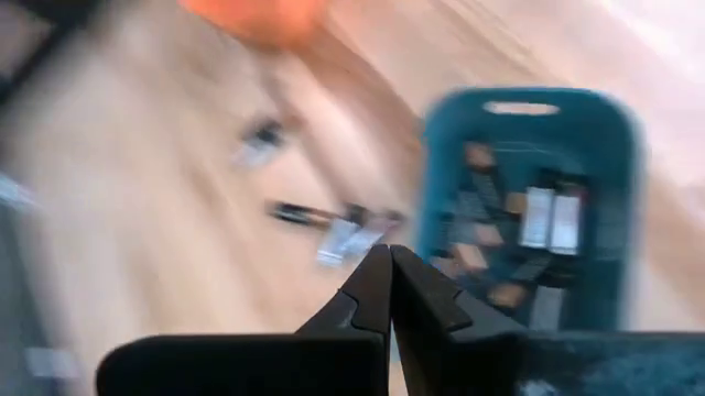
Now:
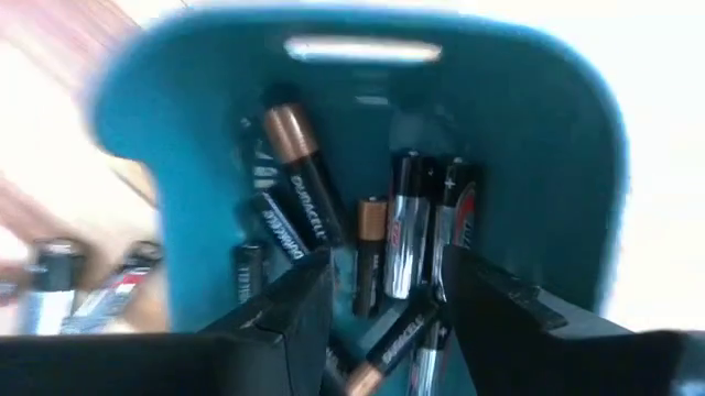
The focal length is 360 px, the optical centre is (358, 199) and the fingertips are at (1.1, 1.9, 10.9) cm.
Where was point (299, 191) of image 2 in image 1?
[480, 184]
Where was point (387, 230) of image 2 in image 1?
[523, 207]
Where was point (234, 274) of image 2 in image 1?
[439, 226]
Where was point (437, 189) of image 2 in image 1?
[557, 186]
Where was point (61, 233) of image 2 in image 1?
[354, 198]
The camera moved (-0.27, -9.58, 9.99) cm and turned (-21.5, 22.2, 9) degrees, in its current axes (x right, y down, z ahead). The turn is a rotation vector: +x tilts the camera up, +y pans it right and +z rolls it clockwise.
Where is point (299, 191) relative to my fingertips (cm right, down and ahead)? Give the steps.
Match in image 1: (480, 184)
Lens distortion: small
Without the rotation = (480, 184) rotated by (21.5, -22.2, -9) degrees = (324, 34)
Parallax in y = 34 - 191 = -157 px
Pixels from centre = 34 - 199 = -165 px
Depth = (focal length * move down - pixels from centre * move ahead) / parallax = (360 * (-9.58) - (-165) * 9.99) / (-157) = (-3448.8 - (-1648.35)) / (-157) = -1800.45 / (-157) = 11.5 cm
Right of the camera = (x - centre x) * depth / focal length = (299 - 358) * 11.5 / 360 = -1.9 cm
Down from the camera = (y - centre y) * depth / focal length = (191 - 199) * 11.5 / 360 = -0.3 cm
Offset = (right, down, depth) - fingertips = (-1.9, -0.3, 11.5) - (1.1, 1.9, 10.9) = (-3.0, -2.2, 0.6) cm
If I closed now, would that point be between the fingertips? maybe
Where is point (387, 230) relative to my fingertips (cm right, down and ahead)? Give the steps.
Match in image 1: (523, 207)
Lens distortion: small
Without the rotation = (523, 207) rotated by (21.5, -22.2, -9) degrees = (367, 56)
Parallax in y = 56 - 230 = -174 px
Pixels from centre = 56 - 199 = -143 px
Depth = (focal length * move down - pixels from centre * move ahead) / parallax = (360 * (-9.58) - (-143) * 9.99) / (-174) = (-3448.8 - (-1428.57)) / (-174) = -2020.23 / (-174) = 11.6 cm
Right of the camera = (x - centre x) * depth / focal length = (387 - 358) * 11.6 / 360 = 0.9 cm
Down from the camera = (y - centre y) * depth / focal length = (230 - 199) * 11.6 / 360 = 1.0 cm
Offset = (right, down, depth) - fingertips = (0.9, 1.0, 11.6) - (1.1, 1.9, 10.9) = (-0.2, -0.9, 0.7) cm
If I closed now, would that point be between the fingertips? maybe
